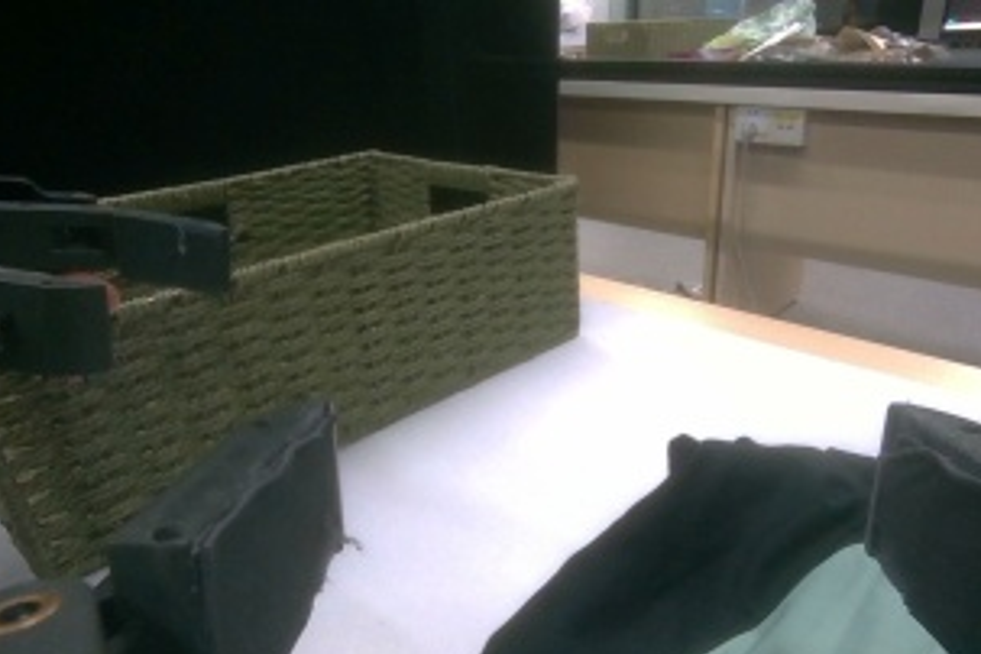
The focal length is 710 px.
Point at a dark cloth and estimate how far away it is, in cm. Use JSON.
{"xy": [694, 564], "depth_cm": 25.5}
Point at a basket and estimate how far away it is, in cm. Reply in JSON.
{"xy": [406, 289], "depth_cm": 42.5}
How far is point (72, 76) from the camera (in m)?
0.61
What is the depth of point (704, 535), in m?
0.26
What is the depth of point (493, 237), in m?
0.47
